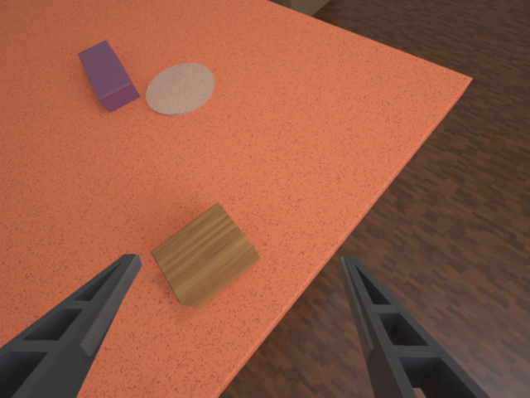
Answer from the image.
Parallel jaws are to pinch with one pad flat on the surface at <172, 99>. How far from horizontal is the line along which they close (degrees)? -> 90
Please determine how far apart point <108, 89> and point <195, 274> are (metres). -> 0.27
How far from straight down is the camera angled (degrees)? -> 27
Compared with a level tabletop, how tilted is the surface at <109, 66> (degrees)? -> 0
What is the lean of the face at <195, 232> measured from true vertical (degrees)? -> 90
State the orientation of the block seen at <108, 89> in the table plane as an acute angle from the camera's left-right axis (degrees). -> 58
